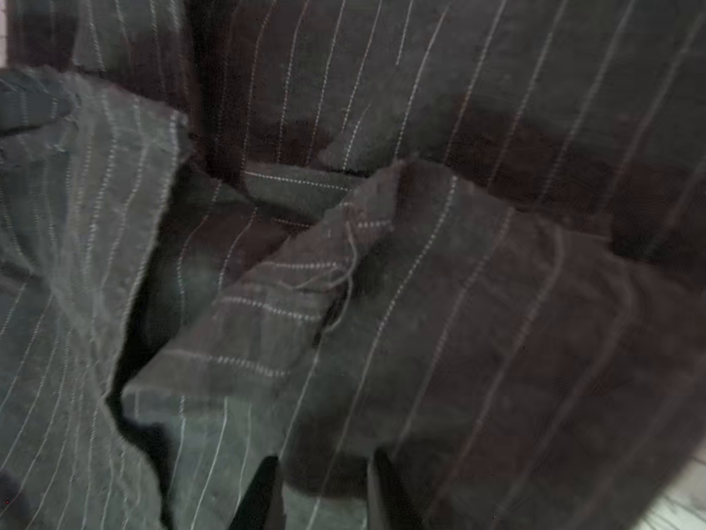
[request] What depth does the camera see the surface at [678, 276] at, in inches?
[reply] Maybe 3.6 inches.
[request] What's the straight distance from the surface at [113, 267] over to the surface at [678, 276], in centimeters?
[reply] About 13.2 centimeters.
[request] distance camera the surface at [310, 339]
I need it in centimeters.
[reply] Around 9.4 centimeters.
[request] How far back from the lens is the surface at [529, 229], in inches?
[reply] Depth: 3.2 inches.
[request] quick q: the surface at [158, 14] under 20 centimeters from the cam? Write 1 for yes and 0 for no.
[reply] 1
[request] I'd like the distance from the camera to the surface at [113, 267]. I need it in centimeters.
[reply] About 11.0 centimeters.
